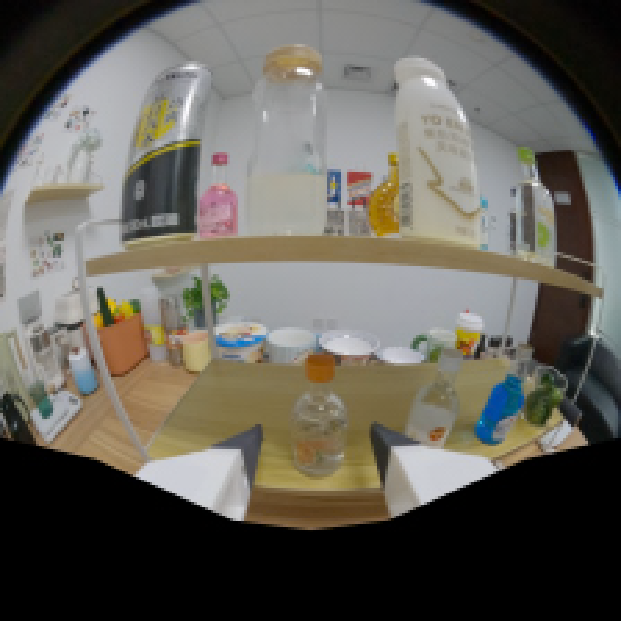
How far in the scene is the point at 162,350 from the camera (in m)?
0.599

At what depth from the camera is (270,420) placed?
0.220m

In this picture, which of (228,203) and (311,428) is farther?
(228,203)

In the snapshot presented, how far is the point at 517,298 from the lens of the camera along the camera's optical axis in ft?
6.310

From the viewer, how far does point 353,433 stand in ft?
0.661

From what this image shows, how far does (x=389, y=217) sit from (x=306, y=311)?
5.984ft

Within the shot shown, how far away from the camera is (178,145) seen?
10.0cm

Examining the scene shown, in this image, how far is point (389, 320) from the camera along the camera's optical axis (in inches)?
80.09

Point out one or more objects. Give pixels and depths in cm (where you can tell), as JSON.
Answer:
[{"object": "tall glass jar", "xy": [286, 142]}, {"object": "pale label", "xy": [433, 406], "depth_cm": 14.5}, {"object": "orange cap", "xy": [320, 367], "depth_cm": 13.9}, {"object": "small pink bottle", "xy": [217, 198], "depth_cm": 20.7}, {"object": "large white bottle", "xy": [436, 151], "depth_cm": 9.2}, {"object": "green bottle", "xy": [544, 400]}]

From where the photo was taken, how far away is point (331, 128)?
156.5cm

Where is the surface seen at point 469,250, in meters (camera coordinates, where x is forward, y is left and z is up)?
(0.090, -0.072, 0.028)

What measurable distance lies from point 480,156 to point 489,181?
274mm

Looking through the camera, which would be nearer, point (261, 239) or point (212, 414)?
point (261, 239)

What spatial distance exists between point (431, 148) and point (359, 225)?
1.846 metres

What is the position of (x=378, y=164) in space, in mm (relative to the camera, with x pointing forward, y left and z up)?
(1650, -551, 1199)

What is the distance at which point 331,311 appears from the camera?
6.635 ft

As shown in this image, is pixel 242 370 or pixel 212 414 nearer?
pixel 212 414

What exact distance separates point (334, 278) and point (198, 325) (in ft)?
3.680
